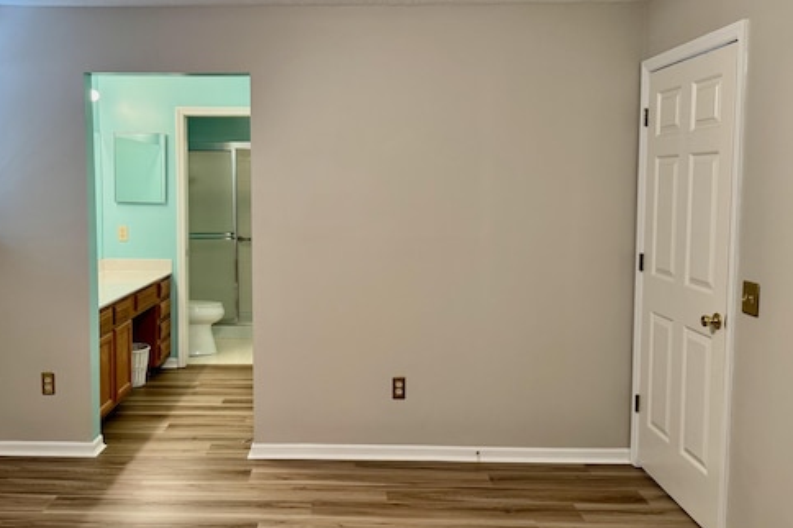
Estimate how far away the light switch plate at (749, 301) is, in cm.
243.8
